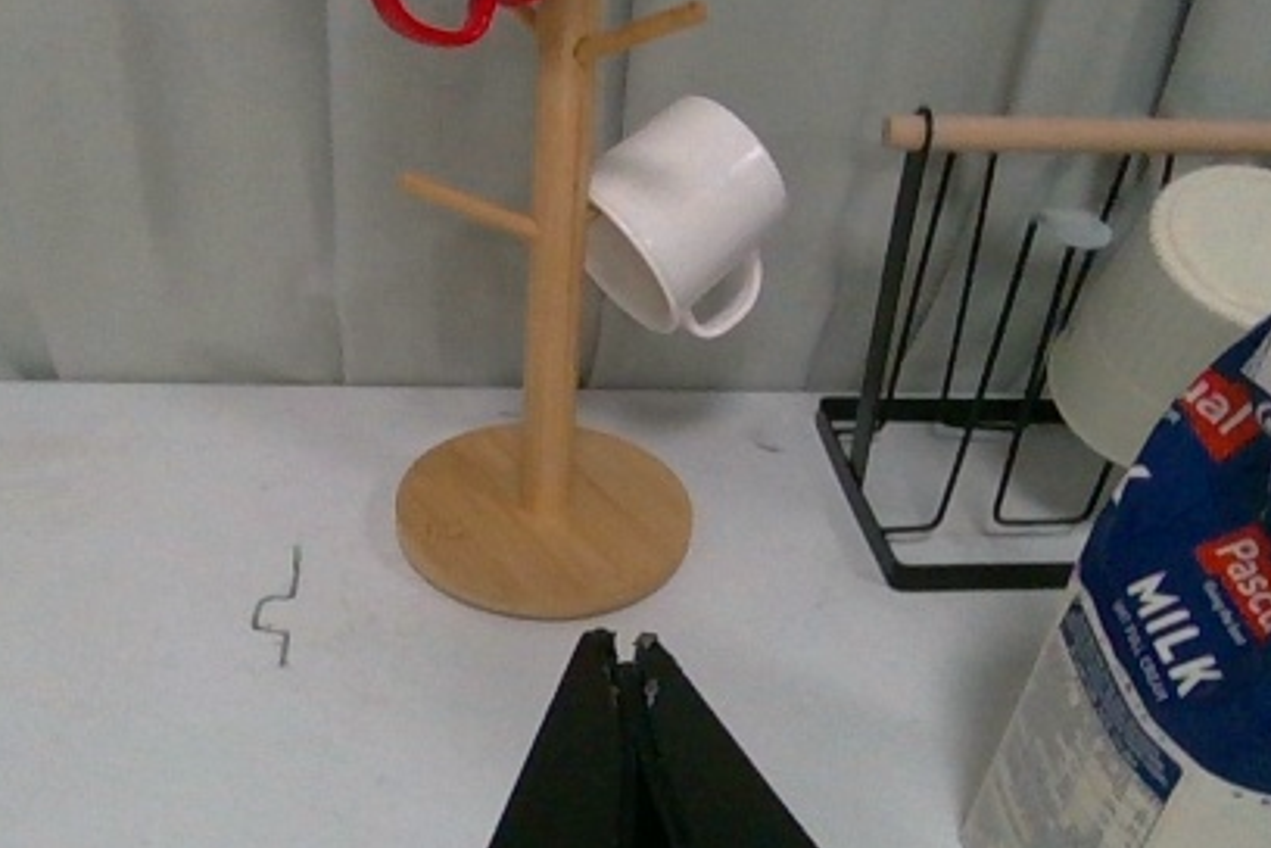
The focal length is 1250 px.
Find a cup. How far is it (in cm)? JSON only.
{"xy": [686, 197], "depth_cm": 47.0}
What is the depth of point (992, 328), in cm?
60.3
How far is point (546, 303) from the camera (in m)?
0.478
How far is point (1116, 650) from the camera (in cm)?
31.9
